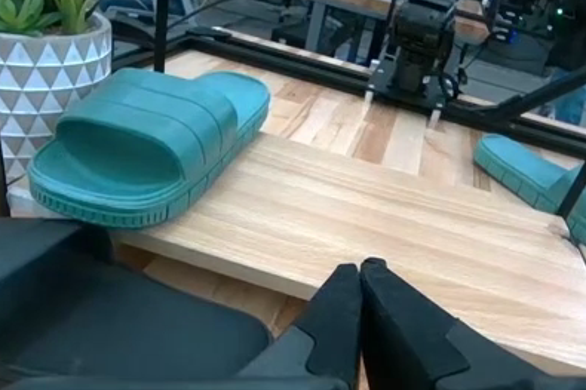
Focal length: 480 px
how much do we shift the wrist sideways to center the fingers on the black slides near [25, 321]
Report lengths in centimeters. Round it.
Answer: left 15 cm
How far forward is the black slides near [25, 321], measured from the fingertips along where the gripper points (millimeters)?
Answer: 105 mm
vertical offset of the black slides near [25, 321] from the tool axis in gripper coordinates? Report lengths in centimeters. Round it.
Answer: down 8 cm
